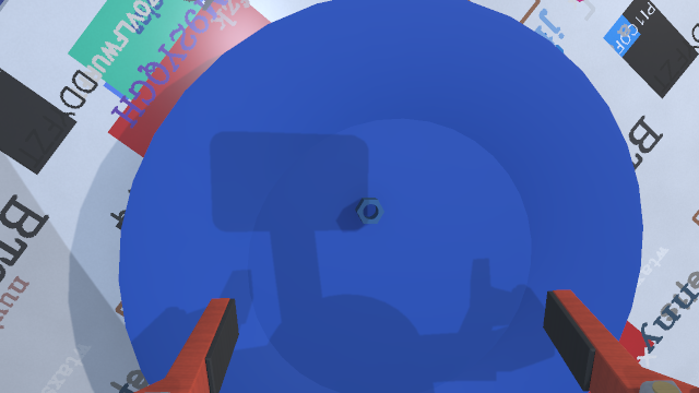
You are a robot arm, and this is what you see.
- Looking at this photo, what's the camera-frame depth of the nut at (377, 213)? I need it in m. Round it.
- 0.20 m
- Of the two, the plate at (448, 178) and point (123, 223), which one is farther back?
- the plate at (448, 178)
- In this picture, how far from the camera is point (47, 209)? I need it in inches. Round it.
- 7 in
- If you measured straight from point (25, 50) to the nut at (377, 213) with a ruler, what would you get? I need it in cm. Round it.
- 14 cm
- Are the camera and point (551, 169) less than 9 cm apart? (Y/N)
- N
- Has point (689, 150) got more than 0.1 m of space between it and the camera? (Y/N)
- Y
